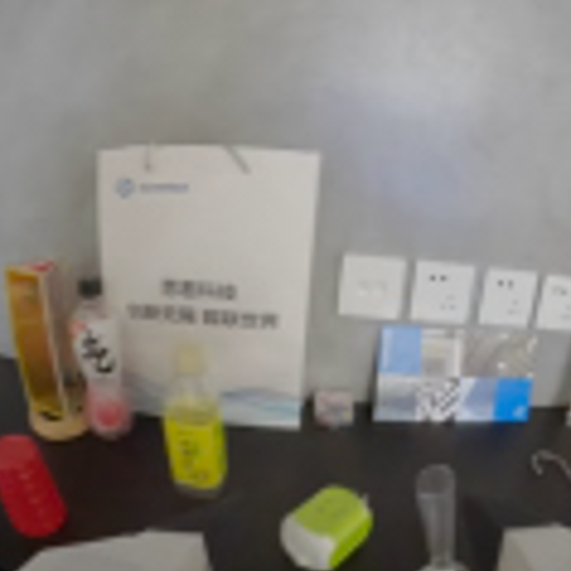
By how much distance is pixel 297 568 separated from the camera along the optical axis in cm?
32.5

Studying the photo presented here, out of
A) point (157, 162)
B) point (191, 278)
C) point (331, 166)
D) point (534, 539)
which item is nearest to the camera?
point (534, 539)

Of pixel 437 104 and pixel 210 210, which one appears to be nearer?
pixel 210 210

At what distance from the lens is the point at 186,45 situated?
1.681ft

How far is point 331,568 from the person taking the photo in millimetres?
319

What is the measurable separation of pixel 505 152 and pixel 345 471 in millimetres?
473

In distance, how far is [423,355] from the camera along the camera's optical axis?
22.49 inches

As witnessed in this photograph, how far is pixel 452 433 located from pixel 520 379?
139 mm

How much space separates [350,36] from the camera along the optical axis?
0.491m

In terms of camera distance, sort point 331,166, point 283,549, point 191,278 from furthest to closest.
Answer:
point 331,166
point 191,278
point 283,549

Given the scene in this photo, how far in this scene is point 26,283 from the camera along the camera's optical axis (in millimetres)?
440

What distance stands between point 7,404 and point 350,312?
0.550 metres

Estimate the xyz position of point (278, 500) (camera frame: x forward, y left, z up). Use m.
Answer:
(0.417, 0.014, -0.232)

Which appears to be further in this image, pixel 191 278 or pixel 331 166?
pixel 331 166

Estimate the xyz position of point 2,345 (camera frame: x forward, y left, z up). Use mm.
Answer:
(671, 552, -108)

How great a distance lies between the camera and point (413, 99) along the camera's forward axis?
0.505 meters

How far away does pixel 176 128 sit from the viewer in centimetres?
54.4

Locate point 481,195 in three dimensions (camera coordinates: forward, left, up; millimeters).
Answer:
(527, -265, 126)

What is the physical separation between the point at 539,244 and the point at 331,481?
1.437ft

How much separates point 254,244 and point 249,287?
0.052 metres

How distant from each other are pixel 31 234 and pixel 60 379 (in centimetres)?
27.5

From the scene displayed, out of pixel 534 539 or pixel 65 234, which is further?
pixel 65 234

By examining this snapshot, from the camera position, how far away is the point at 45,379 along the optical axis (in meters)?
0.480
